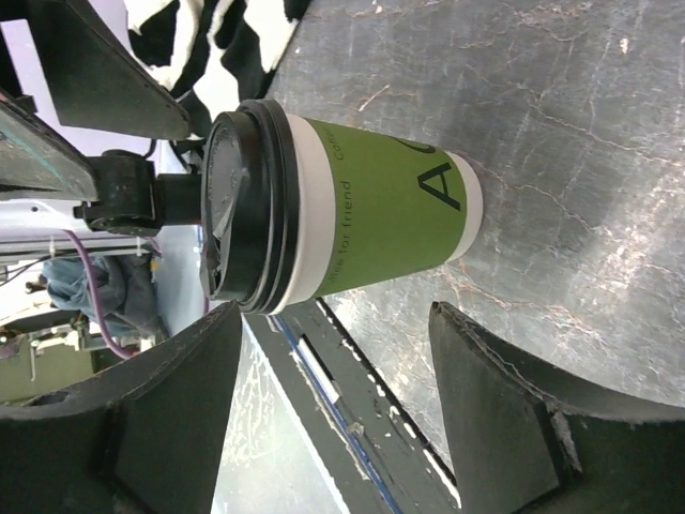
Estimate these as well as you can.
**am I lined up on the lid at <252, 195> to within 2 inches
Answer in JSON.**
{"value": true}

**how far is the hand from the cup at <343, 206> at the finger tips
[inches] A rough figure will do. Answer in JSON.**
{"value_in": 2}

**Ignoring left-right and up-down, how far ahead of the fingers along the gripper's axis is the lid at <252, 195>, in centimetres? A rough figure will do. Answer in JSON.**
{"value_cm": 4}

